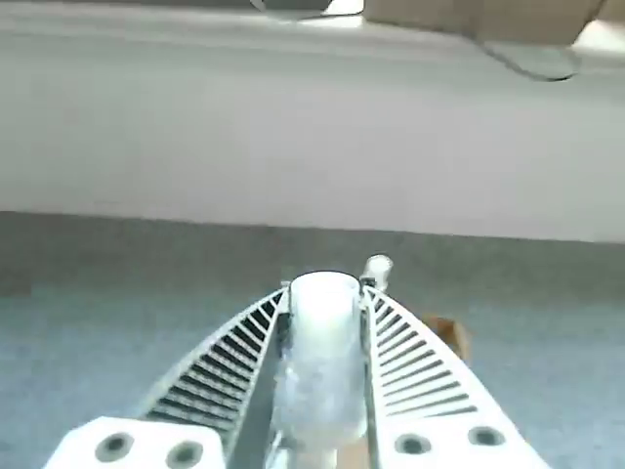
How far does the white wall at pixel [312, 147] sit from the spot at pixel [260, 36]?
A) 134 millimeters
B) 271 millimeters
C) 548 millimeters
-> A
How far does the spot at pixel [552, 108] sit from the spot at pixel [380, 197]?
A) 108 millimeters
B) 56 millimeters
C) 206 millimeters
-> C
How far does the spot at pixel [404, 338] sit from the spot at pixel [417, 170]?
A) 275 millimeters
B) 439 millimeters
C) 701 millimeters
D) 172 millimeters
-> B
How far does the spot at pixel [144, 308] sit from the spot at pixel [311, 450]?
A) 391 millimeters
B) 662 millimeters
C) 1121 millimeters
-> A
Is the spot at pixel [260, 36] or is the white wall at pixel [312, 147] the farther one from the camera?
A) the white wall at pixel [312, 147]
B) the spot at pixel [260, 36]
-> A
